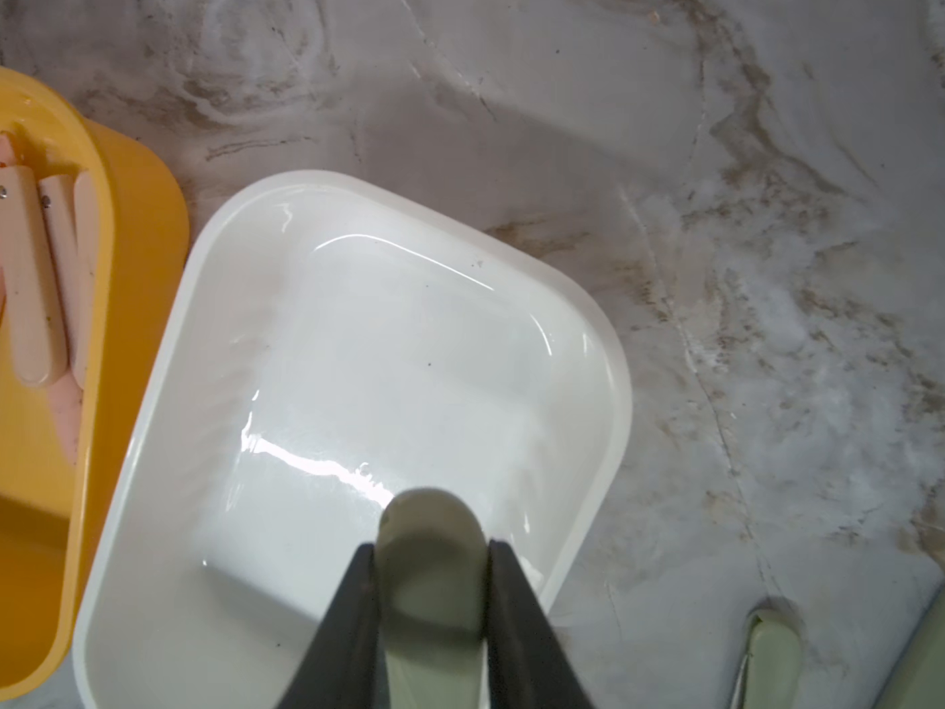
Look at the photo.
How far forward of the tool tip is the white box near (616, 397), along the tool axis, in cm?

6 cm

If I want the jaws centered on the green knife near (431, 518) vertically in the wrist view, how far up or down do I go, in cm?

up: 2 cm

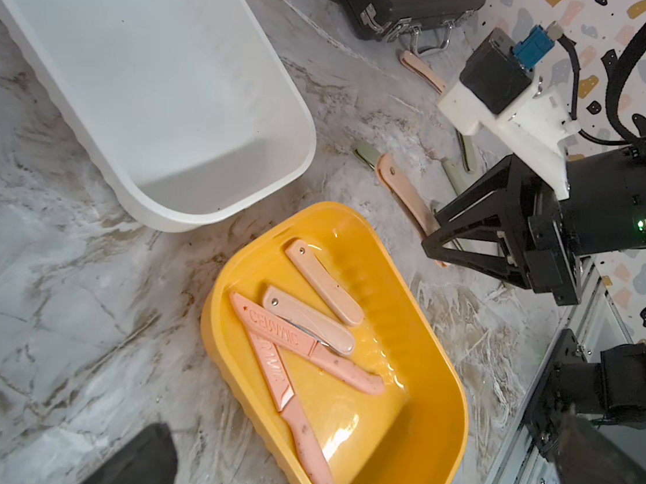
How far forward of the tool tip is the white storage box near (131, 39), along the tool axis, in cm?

29 cm

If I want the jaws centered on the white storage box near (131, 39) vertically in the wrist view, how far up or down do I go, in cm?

up: 7 cm

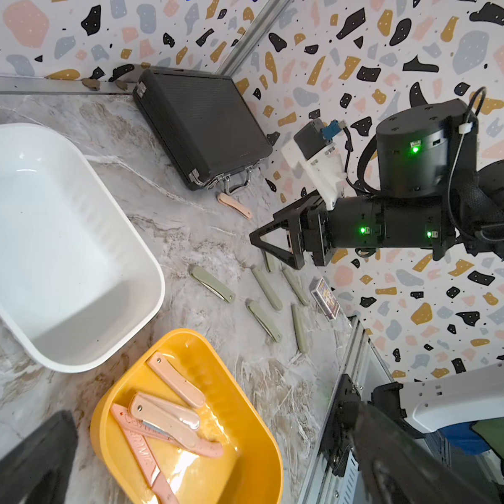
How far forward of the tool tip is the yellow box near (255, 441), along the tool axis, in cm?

18 cm

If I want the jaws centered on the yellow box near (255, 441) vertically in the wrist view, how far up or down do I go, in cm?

down: 29 cm

